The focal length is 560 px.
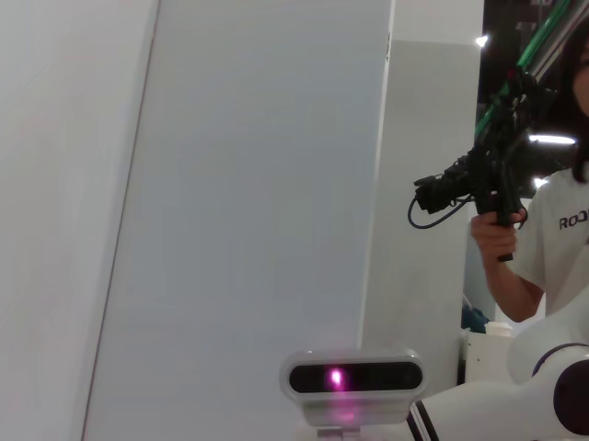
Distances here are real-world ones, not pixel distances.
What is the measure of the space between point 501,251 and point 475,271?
100.0 cm

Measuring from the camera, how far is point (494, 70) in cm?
496.6

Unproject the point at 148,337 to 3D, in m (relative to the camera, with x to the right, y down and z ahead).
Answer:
(-0.212, 0.174, 0.852)

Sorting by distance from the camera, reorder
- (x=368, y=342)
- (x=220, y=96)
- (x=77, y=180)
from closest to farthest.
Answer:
(x=77, y=180) → (x=220, y=96) → (x=368, y=342)

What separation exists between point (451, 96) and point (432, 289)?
66.5cm

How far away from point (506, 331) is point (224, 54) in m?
1.271

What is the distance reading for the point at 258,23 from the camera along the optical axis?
922mm

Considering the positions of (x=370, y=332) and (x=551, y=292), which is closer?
(x=551, y=292)

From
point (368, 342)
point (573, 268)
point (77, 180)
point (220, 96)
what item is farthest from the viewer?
point (368, 342)

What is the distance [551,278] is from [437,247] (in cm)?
72.5

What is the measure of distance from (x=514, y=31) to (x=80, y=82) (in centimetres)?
441.5

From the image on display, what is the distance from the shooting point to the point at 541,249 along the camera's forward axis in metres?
1.112

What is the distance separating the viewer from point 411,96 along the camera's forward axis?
75.74 inches

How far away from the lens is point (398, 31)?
6.508ft

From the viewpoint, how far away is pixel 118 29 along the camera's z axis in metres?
0.822

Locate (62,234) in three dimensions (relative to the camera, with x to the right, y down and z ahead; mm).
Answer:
(-291, 15, 727)

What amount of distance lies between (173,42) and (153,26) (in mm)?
45

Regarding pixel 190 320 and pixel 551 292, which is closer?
pixel 190 320

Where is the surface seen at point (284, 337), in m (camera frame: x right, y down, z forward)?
(-0.006, 0.171, 0.832)

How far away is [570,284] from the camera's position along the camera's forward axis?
3.384ft

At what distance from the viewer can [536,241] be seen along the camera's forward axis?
1.124m

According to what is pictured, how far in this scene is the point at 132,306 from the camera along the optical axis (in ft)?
2.829

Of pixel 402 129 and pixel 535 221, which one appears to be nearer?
pixel 535 221
